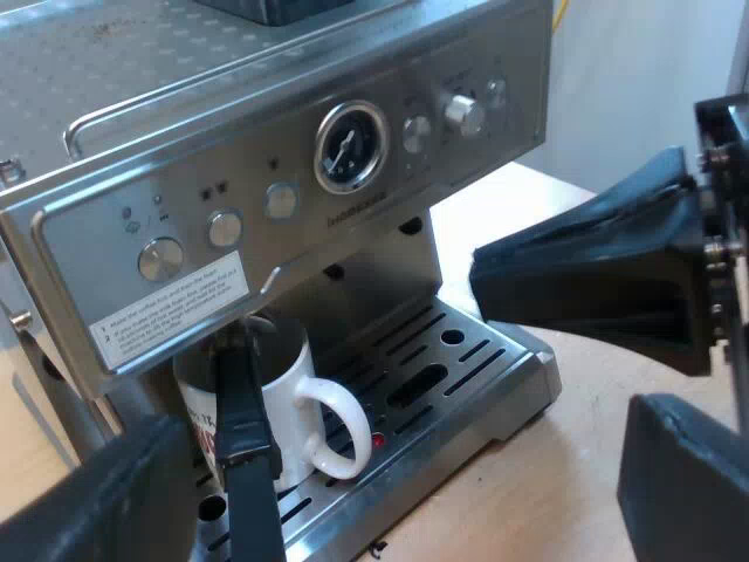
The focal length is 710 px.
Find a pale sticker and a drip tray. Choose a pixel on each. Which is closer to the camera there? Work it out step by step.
Pale sticker: pixel (129, 333), depth: about 29.1 cm
Drip tray: pixel (446, 385), depth: about 51.5 cm
Depths: 29.1 < 51.5
Answer: pale sticker
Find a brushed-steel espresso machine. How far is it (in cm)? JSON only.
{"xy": [212, 166], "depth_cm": 28.4}
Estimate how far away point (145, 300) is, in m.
0.289
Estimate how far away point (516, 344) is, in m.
0.544
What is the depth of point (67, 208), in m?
0.251
